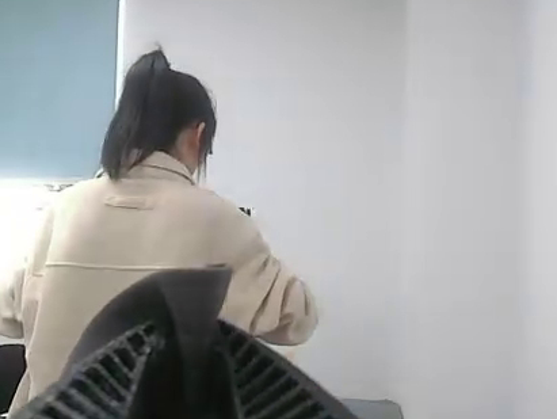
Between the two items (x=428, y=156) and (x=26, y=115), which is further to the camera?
(x=26, y=115)

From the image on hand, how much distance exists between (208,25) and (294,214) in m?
0.75

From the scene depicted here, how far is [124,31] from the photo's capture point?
222.7cm

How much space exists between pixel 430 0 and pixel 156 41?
3.080 ft

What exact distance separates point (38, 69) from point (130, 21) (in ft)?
1.41

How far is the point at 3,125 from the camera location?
233.8 centimetres

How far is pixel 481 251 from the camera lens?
1.74m

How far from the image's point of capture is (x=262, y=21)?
2148 millimetres

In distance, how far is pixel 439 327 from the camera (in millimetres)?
1770

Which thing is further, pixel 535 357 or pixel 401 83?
pixel 401 83

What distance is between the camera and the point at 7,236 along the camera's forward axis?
231.3 cm

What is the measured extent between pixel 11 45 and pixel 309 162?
4.242ft

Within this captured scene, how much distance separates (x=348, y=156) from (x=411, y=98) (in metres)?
0.27

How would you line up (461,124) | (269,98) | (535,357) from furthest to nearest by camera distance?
(269,98) > (461,124) > (535,357)

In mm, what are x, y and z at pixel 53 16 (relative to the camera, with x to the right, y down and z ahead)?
(-877, -752, 2364)

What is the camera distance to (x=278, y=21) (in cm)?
213.8

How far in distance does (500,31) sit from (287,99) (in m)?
0.67

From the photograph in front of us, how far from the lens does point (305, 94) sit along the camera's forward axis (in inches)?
82.29

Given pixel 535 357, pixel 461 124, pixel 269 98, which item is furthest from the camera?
pixel 269 98

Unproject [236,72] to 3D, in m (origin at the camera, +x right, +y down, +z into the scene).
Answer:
(-0.146, -0.474, 2.140)

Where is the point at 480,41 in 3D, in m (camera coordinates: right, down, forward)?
(0.573, -0.479, 1.832)

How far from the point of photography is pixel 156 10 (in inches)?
87.52
